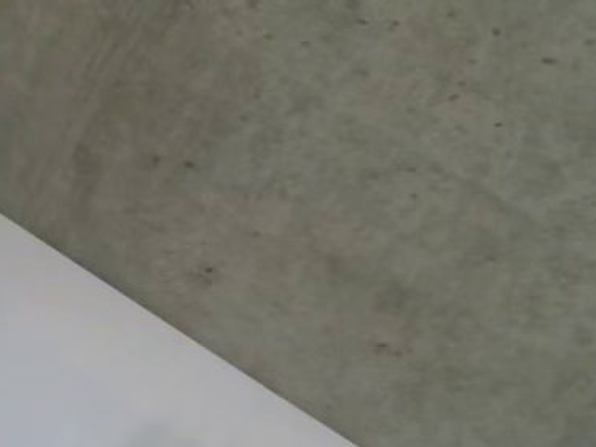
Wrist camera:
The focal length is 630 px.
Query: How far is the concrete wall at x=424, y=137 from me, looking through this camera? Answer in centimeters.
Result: 64.6
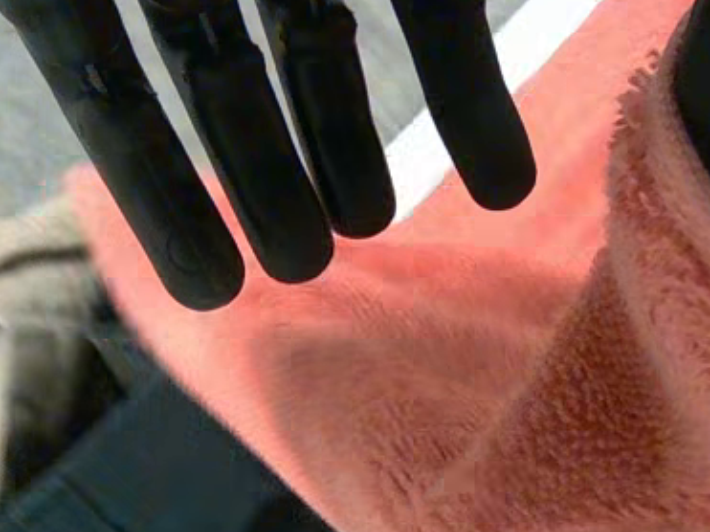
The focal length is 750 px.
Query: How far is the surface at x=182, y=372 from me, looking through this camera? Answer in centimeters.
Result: 19.8
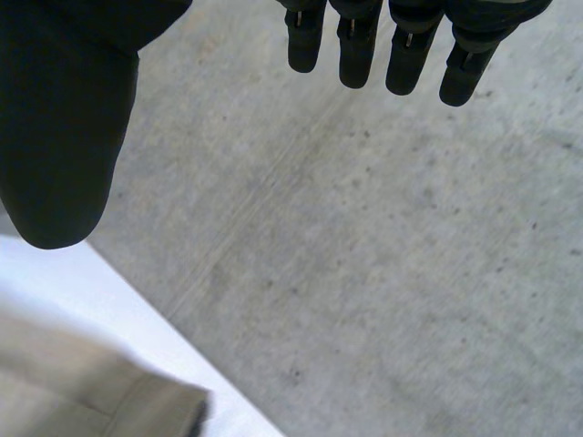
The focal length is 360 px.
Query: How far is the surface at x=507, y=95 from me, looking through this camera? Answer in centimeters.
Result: 51.8
